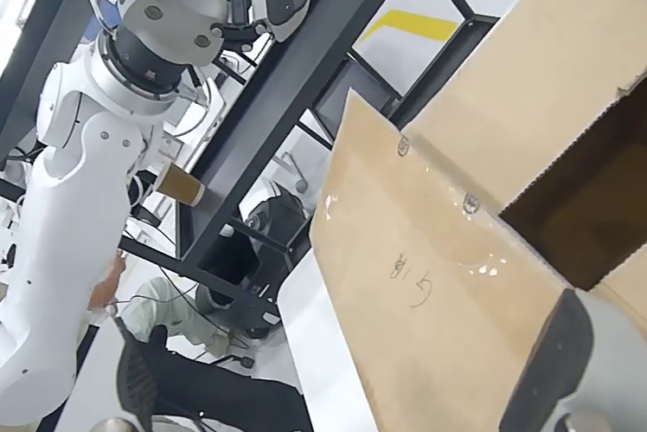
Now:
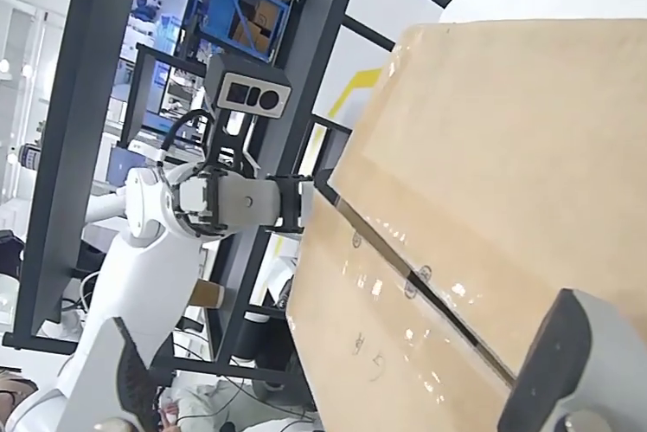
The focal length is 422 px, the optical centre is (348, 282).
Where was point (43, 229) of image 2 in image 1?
[29, 59]
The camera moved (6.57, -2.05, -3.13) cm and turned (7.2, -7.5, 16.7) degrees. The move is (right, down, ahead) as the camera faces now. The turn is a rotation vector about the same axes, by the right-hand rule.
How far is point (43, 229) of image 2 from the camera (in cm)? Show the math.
Match in image 1: (29, 59)
Lens distortion: too large to triangulate
Depth ~ 64.2 cm
